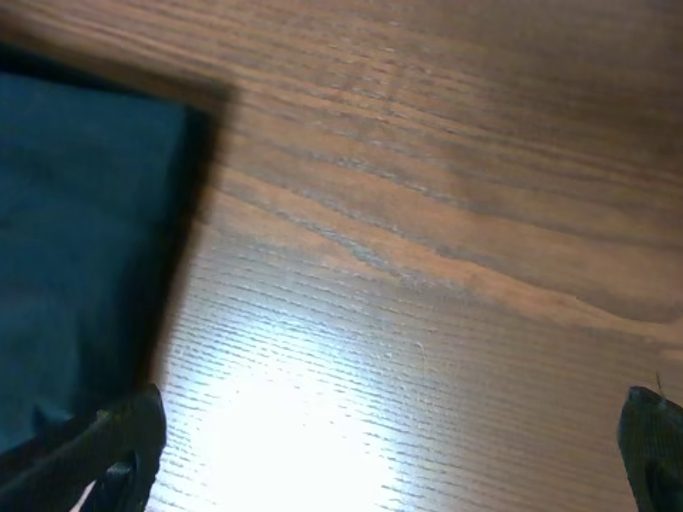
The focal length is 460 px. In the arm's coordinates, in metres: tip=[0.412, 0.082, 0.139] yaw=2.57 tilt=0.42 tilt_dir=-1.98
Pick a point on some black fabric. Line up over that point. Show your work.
Black fabric: pixel (73, 154)
Where the gripper would land: (411, 317)
Offset right in the image ~ -0.176 m
Offset up in the image ~ 0.084 m
Image right, in the arm's axes = (cos(yaw), sin(yaw)) = (cos(2.57), sin(2.57)) = (-0.841, 0.541)
Image up, in the arm's axes = (-sin(yaw), cos(yaw)) = (-0.541, -0.841)
Move = offset right * image right + offset up * image up = -0.176 * (-0.841, 0.541) + 0.084 * (-0.541, -0.841) = (0.103, -0.166) m
Goal = tip + move = (0.412, 0.082) + (0.103, -0.166) = (0.515, -0.084) m
Length of the move = sqrt(0.103**2 + (-0.166)**2) = 0.195 m
Lined up before the move (within 0.02 m)? 0.195 >= 0.02, so no
